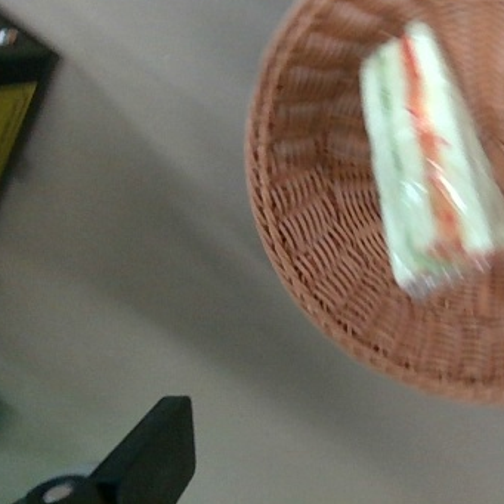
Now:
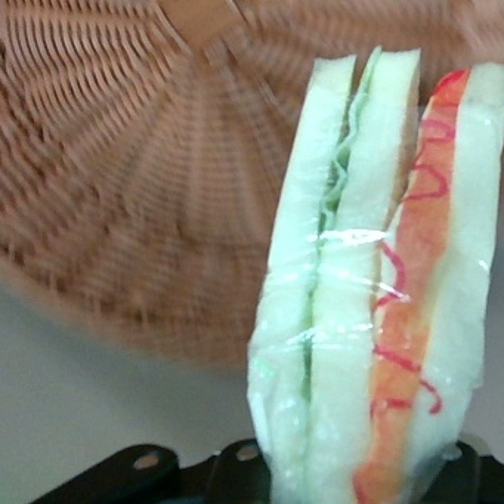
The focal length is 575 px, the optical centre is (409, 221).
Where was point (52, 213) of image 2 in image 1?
[397, 317]
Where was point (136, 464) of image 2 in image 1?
on the gripper
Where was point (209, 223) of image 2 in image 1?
[503, 306]
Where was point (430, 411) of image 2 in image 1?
moved
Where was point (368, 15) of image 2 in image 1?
out of view
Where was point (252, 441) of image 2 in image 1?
on the gripper
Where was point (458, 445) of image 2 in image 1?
on the gripper
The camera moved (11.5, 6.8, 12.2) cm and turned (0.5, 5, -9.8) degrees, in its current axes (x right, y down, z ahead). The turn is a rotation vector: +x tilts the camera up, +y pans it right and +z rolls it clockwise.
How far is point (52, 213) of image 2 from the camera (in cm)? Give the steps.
Same point in image 1: (397, 317)
Lens distortion: small
Corrected for the turn = (397, 317) rotated by (-0.5, -5, 9.8) degrees = (330, 315)
Disparity in x = 330 - 52 = 278 px
Pixels from centre = 330 - 409 = -79 px
Depth = (focal length * move right - pixels from centre * move ahead) / disparity = (575 * 11.5 - (-79) * 12.2) / 278 = (6612.5 - (-963.8)) / 278 = 7576.3 / 278 = 27.3 cm
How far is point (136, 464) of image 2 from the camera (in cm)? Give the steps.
Same point in image 1: it moves with the camera, so can't triangulate
Depth by eye: about 11.1 cm
